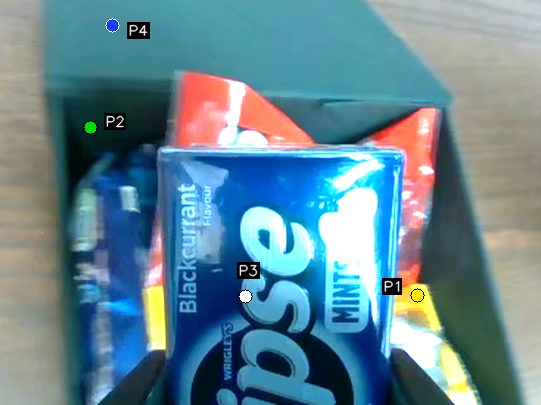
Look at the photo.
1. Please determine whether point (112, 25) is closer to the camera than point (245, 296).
nope
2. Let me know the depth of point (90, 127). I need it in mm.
approximately 202 mm
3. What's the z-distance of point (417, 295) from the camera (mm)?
approximately 268 mm
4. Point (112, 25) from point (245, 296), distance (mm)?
approximately 193 mm
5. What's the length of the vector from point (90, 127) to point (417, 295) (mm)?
approximately 191 mm
